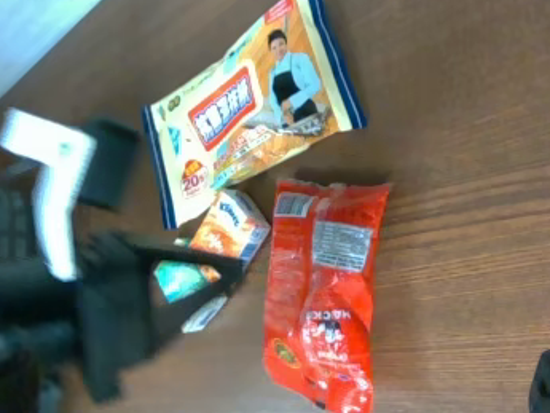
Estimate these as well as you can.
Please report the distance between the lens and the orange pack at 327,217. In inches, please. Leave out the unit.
14.4

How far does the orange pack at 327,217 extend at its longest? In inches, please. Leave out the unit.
6.2

